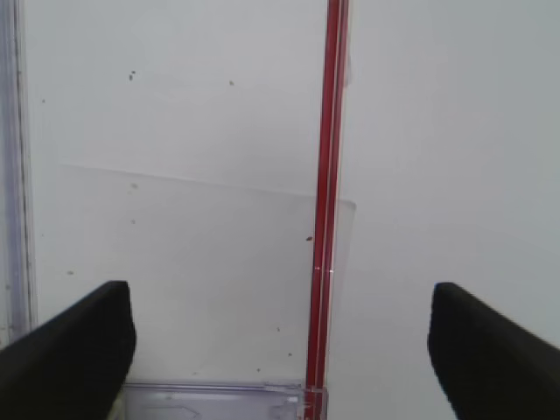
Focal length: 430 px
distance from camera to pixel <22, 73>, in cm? About 21.8 cm from the camera.
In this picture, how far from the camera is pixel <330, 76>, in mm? Around 223 mm.
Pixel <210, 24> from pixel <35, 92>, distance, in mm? I'd say 96 mm.
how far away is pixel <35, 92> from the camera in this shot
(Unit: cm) 22.0 cm, roughly.
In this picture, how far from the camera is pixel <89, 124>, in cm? Looks like 22.3 cm.
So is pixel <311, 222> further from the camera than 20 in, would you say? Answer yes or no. no
